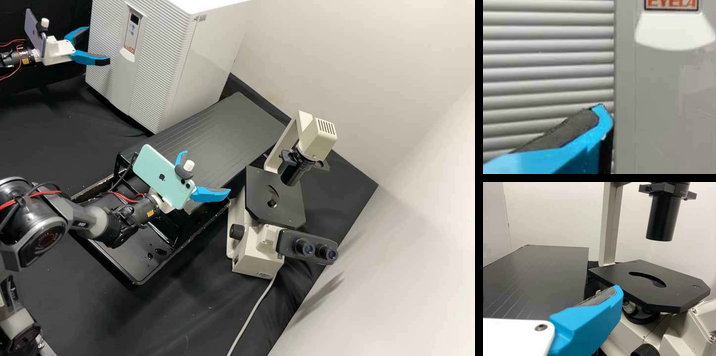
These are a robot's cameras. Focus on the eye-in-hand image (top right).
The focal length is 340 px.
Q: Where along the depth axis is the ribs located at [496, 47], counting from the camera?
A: 17.3 cm
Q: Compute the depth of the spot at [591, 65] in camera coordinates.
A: 19.7 cm
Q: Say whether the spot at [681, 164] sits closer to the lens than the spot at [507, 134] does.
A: nope
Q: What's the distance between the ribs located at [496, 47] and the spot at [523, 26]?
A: 1.9 cm
